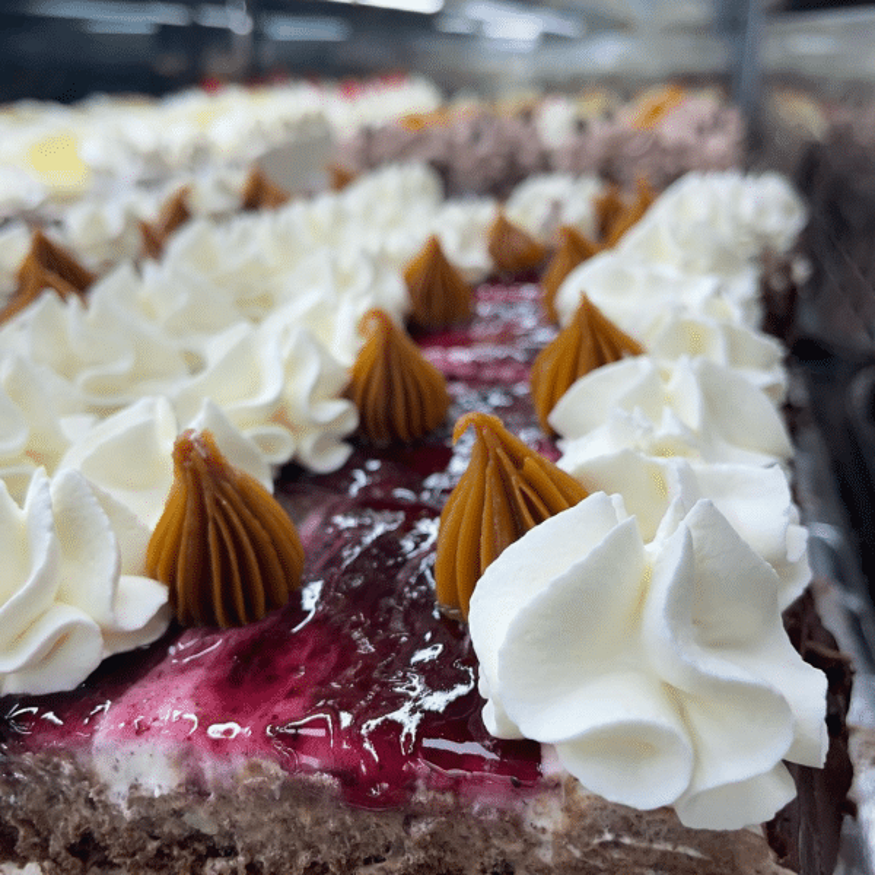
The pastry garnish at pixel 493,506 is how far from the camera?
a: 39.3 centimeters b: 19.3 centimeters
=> b
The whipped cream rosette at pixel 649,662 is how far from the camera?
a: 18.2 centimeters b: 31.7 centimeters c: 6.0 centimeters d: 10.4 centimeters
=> a
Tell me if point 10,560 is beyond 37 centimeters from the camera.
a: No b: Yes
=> a
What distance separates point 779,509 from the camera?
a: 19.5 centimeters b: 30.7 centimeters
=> a
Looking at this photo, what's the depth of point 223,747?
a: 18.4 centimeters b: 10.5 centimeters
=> a
